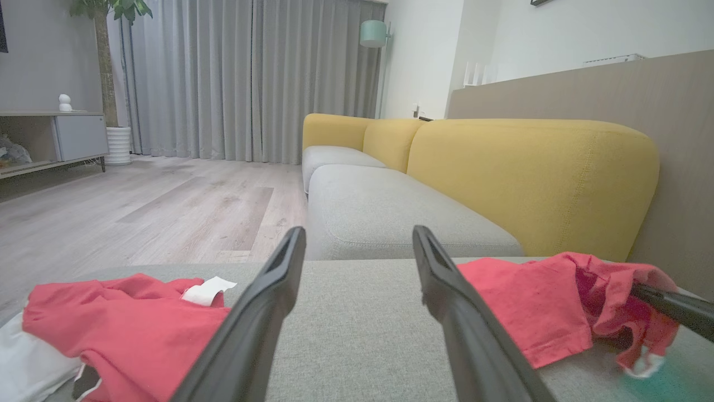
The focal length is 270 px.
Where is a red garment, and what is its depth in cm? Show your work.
Location: (559, 300)
Opposite edges: (568, 253), (568, 355)
Apparent size = 355 - 253 = 102 px
Physical size ≈ 11.3 cm
Depth = focal length * physical size / apparent size = 270 * 11.3 / 102 = 29.9 cm
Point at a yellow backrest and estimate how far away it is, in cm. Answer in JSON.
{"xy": [554, 176], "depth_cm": 73.3}
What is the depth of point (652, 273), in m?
0.248
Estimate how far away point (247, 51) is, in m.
3.099
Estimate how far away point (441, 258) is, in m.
0.091
